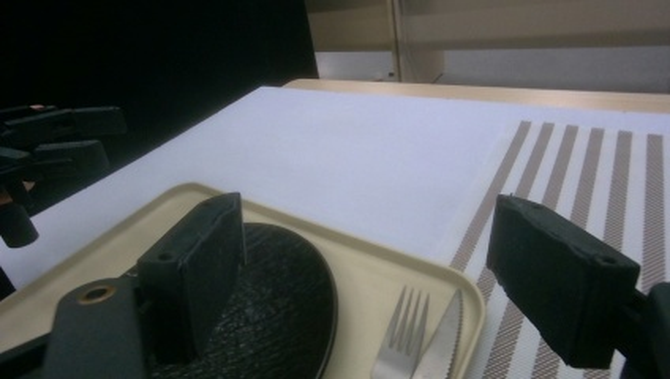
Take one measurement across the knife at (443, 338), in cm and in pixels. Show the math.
Physical size ≈ 1.4 cm
Endpoints: (435, 334), (457, 345)
Size in the image = √((457 − 435)² + (345 − 334)²) = 25 px
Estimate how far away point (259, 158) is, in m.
0.46
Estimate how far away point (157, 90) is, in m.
1.01
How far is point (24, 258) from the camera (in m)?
0.38
